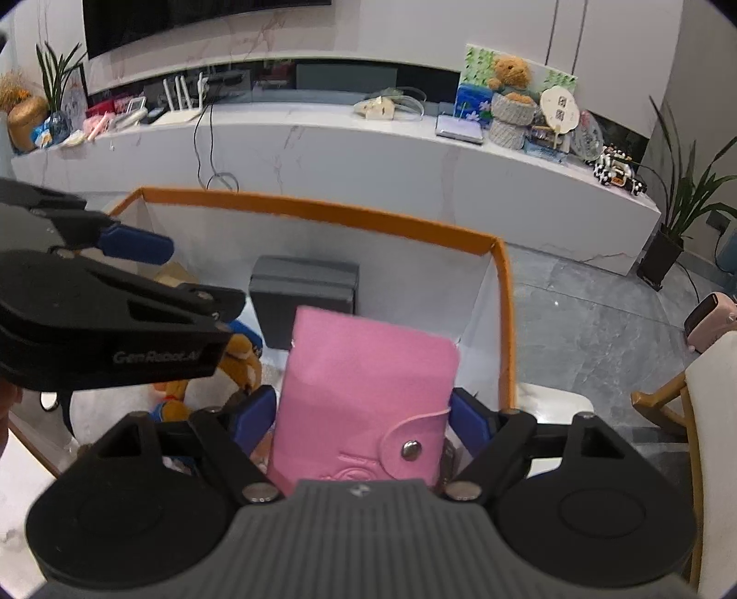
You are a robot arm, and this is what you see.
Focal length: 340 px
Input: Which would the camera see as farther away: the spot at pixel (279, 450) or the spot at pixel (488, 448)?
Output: spot at pixel (279, 450)
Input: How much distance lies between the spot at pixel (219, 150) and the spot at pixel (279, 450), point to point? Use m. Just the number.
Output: 1.209
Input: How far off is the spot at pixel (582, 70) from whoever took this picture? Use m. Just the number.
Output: 0.772
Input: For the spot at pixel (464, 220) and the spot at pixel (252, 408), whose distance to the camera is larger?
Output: spot at pixel (464, 220)
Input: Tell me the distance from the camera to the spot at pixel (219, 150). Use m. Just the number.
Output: 1.051
